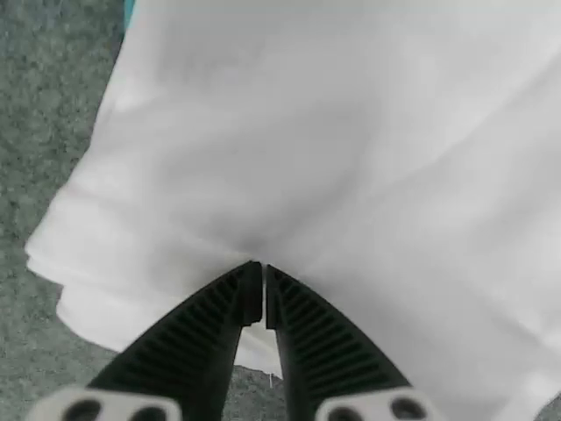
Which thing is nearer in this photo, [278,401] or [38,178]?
[38,178]

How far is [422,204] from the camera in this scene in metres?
0.164

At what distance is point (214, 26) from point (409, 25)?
0.242 feet

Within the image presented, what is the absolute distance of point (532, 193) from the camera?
17.3 cm

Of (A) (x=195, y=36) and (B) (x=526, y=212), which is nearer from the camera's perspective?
(A) (x=195, y=36)

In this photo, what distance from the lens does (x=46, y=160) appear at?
7.44 inches

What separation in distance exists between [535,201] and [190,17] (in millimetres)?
160

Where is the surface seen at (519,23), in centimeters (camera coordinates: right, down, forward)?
(8.9, -7.3, 15.3)

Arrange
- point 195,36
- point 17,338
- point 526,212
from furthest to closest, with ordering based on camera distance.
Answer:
point 17,338
point 526,212
point 195,36

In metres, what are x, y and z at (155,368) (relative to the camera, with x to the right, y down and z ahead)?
(-0.028, 0.033, 0.084)

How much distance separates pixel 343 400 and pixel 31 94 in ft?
0.611

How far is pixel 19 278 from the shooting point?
0.212 metres

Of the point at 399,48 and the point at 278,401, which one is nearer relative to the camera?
the point at 399,48

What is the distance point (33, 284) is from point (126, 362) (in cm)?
16.4

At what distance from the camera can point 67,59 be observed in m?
0.173

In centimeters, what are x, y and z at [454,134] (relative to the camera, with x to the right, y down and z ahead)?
(6.7, -3.1, 16.2)

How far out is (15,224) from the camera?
0.660ft

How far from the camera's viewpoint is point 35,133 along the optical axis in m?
0.185

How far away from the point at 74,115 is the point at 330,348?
15.8cm

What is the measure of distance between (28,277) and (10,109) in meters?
0.088

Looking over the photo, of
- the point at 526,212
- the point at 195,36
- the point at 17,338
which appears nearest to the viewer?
the point at 195,36

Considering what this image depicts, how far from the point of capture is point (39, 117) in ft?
0.598

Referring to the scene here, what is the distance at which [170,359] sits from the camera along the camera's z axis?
8.8 centimetres
